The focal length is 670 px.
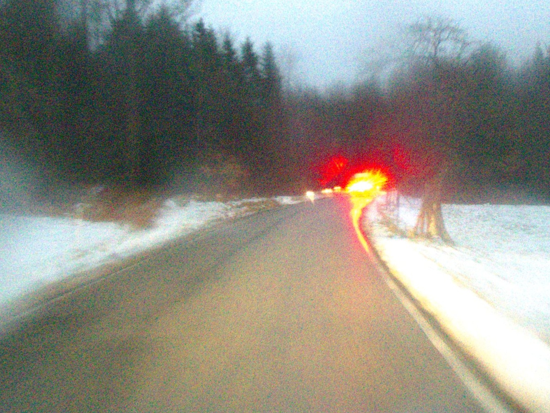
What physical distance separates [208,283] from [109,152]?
149 ft

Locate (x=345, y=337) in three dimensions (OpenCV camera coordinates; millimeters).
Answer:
(741, 1314, 7064)

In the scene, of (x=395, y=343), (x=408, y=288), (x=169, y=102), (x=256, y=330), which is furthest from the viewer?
(x=169, y=102)

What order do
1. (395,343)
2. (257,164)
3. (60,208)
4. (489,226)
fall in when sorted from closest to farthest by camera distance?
(395,343) → (489,226) → (60,208) → (257,164)

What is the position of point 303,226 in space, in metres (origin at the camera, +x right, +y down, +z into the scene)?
(1.05, 0.71, 25.04)

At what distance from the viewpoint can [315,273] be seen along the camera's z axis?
12.1m

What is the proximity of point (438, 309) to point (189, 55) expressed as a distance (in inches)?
2639

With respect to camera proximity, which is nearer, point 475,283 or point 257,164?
point 475,283

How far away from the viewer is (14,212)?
35.4 m

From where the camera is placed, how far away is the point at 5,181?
1859 inches

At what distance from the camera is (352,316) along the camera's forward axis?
813cm

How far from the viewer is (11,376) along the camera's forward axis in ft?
19.7

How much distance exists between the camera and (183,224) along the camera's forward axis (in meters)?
29.1

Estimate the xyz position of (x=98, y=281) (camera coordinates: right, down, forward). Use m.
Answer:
(-3.35, 1.35, 12.94)

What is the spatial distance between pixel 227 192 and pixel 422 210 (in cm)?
2559

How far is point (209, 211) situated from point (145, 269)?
2342 centimetres

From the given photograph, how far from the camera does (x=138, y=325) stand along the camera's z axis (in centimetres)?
795

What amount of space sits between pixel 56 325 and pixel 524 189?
2710 inches

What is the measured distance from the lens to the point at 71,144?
199ft

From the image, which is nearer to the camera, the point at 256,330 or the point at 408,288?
the point at 256,330

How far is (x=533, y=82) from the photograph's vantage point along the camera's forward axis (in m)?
69.6

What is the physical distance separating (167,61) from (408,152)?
174 ft

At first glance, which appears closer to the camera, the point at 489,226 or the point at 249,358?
the point at 249,358
